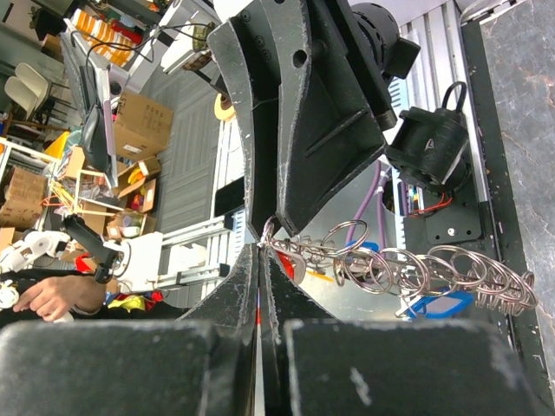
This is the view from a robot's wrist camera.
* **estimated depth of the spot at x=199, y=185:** 96.3 in
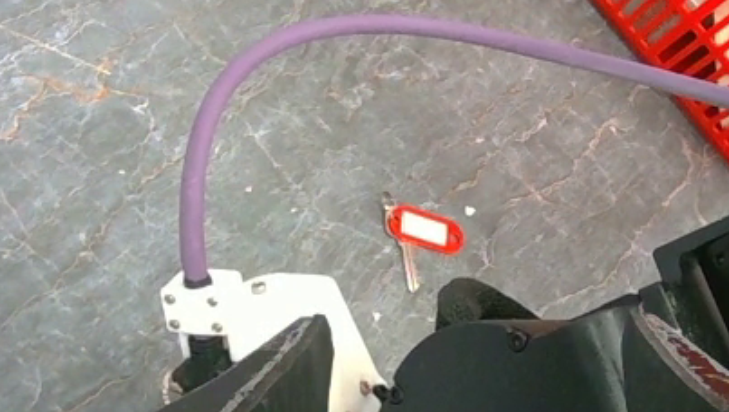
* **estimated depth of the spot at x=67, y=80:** 16.7 in
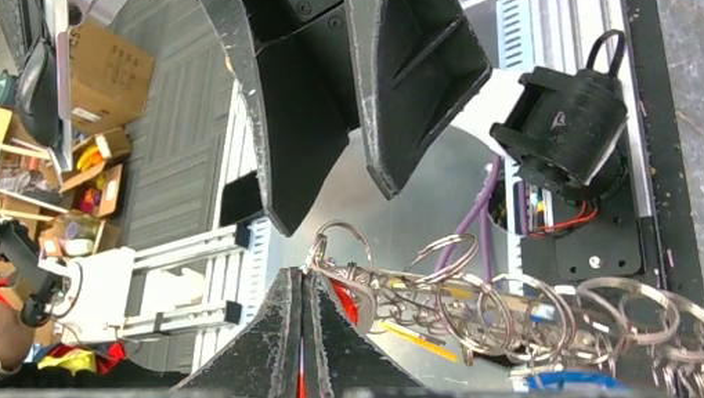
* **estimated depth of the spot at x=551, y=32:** 25.7 in
